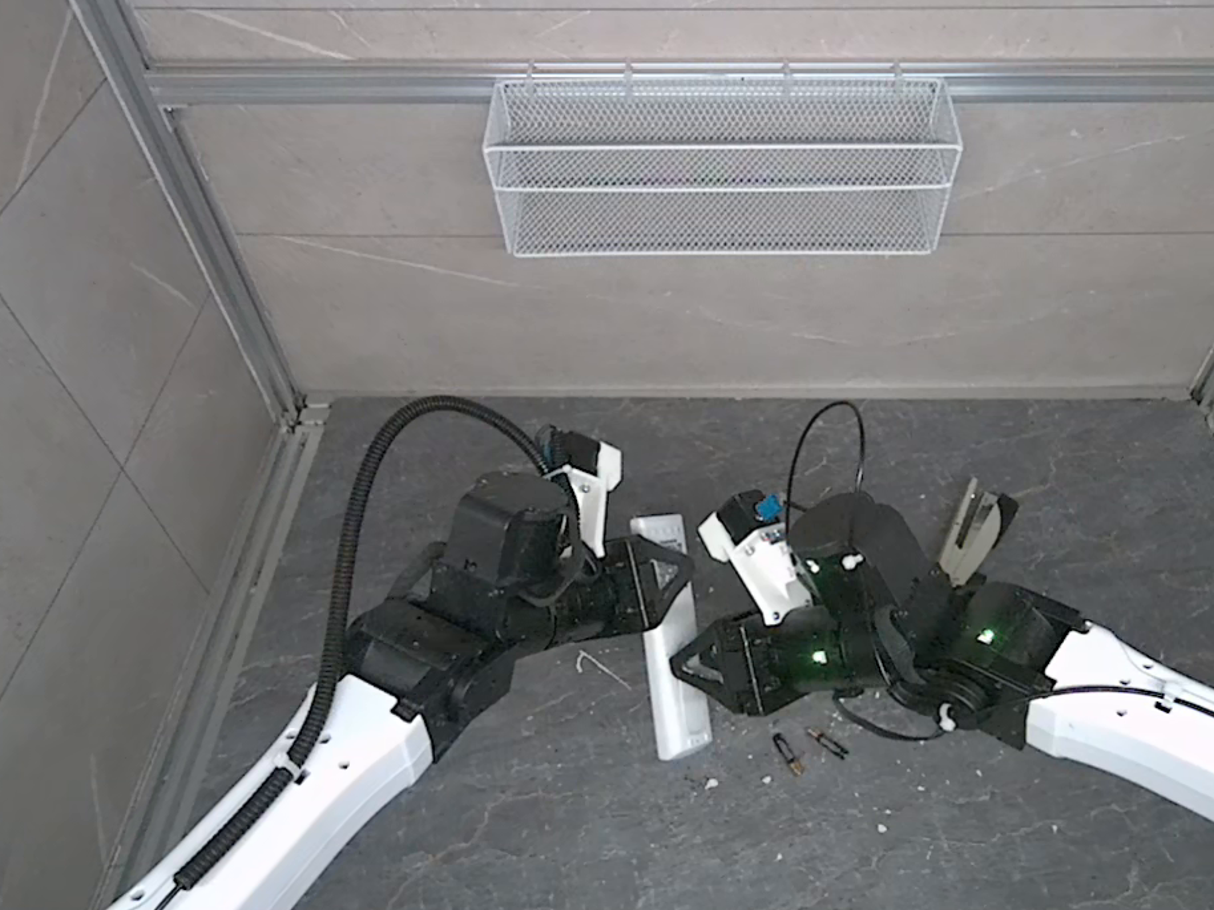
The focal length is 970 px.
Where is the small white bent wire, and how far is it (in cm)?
(583, 654), 99.9 cm
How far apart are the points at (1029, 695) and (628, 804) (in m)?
0.49
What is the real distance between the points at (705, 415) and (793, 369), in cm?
12.7
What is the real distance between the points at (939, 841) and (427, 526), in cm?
63.8
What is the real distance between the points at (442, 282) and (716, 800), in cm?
65.9
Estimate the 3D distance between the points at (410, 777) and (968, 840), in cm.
55.6
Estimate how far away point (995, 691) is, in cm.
52.6
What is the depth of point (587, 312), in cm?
116.8
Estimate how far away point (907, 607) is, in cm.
56.5
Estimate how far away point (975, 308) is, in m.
1.17
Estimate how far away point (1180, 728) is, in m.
0.48
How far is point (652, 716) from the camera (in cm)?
72.5
